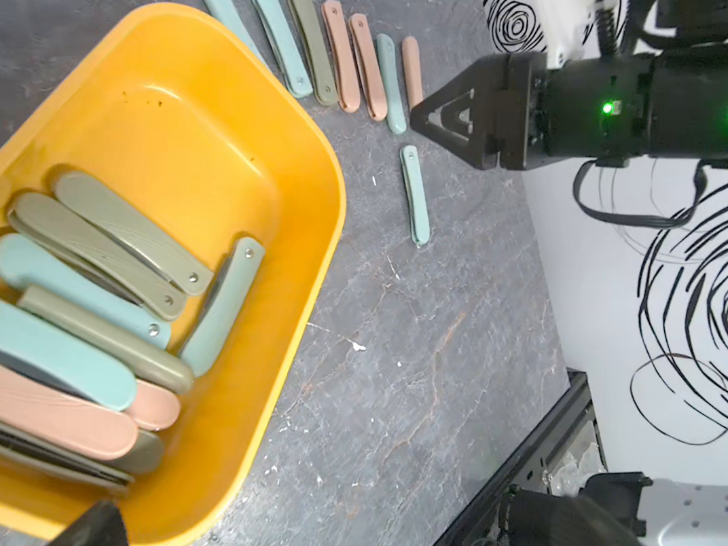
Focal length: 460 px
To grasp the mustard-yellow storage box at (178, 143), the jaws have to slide left.
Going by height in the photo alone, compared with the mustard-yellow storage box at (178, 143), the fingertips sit lower.
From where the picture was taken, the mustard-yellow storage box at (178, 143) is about 30.3 centimeters away.
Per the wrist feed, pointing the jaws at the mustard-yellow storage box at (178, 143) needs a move up.
